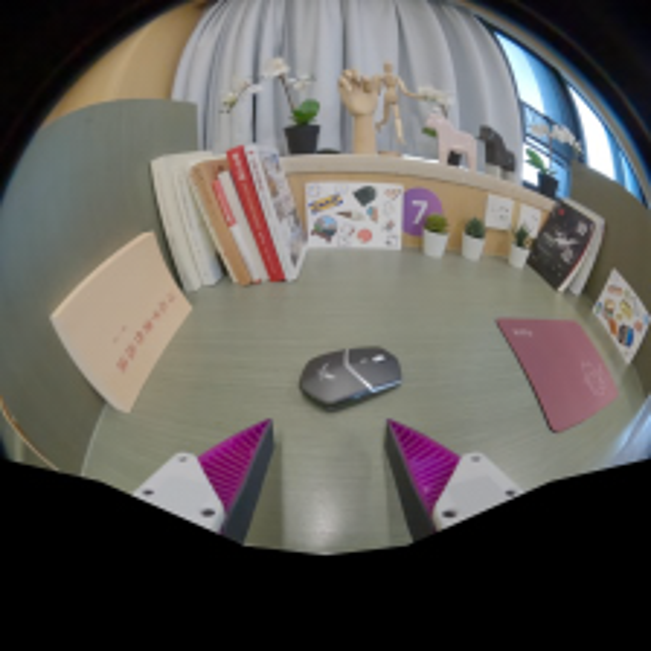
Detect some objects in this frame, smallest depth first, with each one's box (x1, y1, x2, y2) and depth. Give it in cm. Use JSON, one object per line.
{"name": "black computer mouse", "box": [299, 346, 401, 410], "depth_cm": 24.4}
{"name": "white book", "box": [151, 157, 203, 291], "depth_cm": 28.9}
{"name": "red book", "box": [227, 145, 285, 282], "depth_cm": 31.9}
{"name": "white book", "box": [218, 171, 267, 282], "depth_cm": 38.7}
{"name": "white book", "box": [171, 151, 224, 285], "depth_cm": 40.2}
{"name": "white book", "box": [244, 145, 308, 282], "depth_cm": 43.9}
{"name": "small potted plant", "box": [262, 58, 320, 154], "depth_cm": 45.5}
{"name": "pink animal figurine", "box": [424, 110, 477, 171], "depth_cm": 45.5}
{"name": "small potted plant", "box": [509, 224, 532, 267], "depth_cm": 47.6}
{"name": "small potted plant", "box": [462, 218, 485, 262], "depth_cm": 48.7}
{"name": "small potted plant", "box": [424, 215, 448, 259], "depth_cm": 48.7}
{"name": "white sticker sheet", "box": [305, 183, 404, 250], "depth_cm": 51.7}

